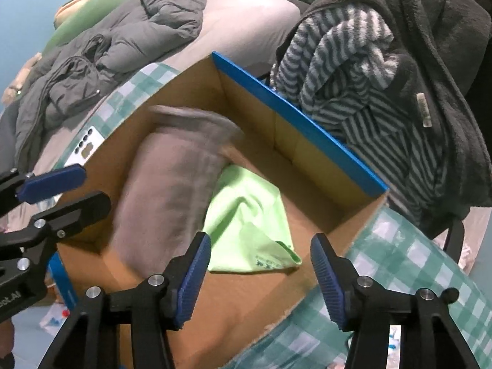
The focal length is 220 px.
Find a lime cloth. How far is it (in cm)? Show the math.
Location: (246, 225)
Opposite edges: (242, 167), (255, 271)
Size in pixels = sqrt((255 - 242)^2 + (271 - 167)^2) = 105 px
Real size: about 12.5 cm
Depth = focal length * real size / size in pixels = 220 * 12.5 / 105 = 26.2 cm
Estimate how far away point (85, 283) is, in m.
0.189
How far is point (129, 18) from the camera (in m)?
0.693
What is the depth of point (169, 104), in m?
0.225
